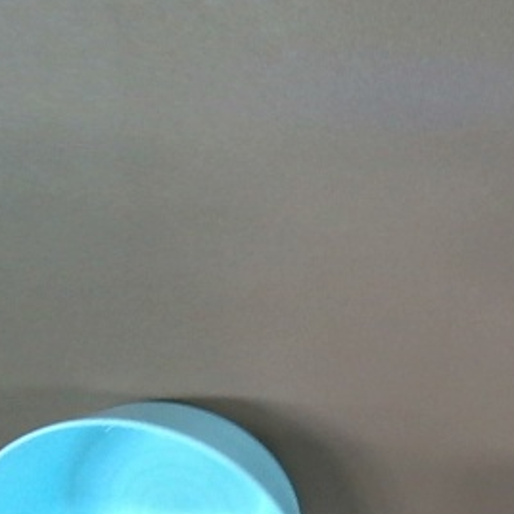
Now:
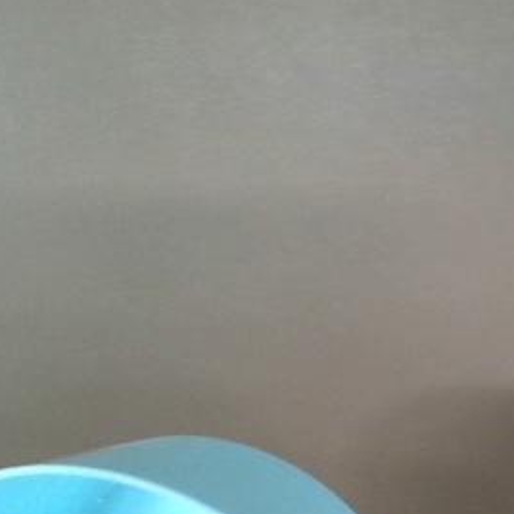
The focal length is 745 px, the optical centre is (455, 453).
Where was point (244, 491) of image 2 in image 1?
moved
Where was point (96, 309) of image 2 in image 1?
out of view
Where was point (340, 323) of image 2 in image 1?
out of view
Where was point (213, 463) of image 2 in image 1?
moved
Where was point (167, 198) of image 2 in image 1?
out of view
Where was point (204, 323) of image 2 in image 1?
out of view
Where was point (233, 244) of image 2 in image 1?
out of view
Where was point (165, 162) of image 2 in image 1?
out of view
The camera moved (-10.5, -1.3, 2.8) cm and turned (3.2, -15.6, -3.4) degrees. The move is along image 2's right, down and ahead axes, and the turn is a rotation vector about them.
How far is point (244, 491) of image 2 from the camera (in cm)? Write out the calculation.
Same point in image 1: it moved, so can't triangulate
Depth ≈ 14.2 cm
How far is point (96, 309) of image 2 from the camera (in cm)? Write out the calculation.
Same point in image 1: out of view, so can't triangulate
Depth ≈ 31.1 cm
